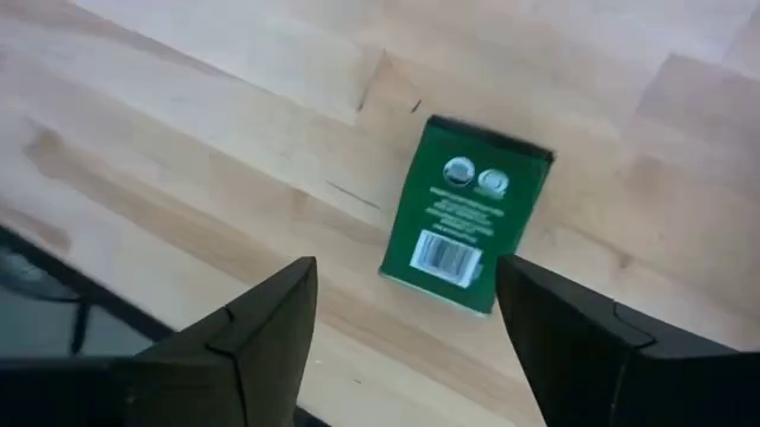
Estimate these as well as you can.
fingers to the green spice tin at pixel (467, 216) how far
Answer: 7.4 cm
